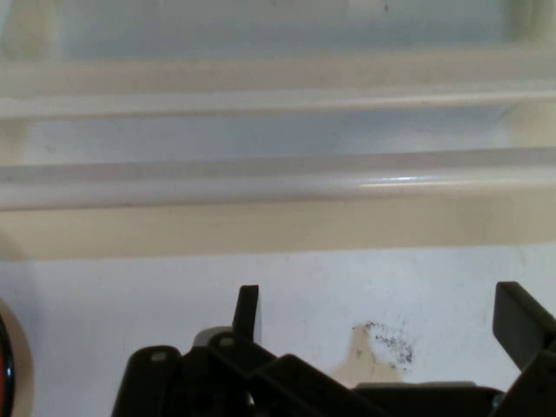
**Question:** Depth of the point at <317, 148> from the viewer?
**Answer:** roughly 37.0 cm

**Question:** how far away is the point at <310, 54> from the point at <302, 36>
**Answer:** roughly 1.6 cm

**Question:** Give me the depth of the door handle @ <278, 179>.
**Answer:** roughly 23.9 cm

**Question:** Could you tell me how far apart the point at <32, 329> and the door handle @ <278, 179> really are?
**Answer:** roughly 20.8 cm

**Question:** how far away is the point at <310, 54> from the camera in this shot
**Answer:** roughly 38.5 cm

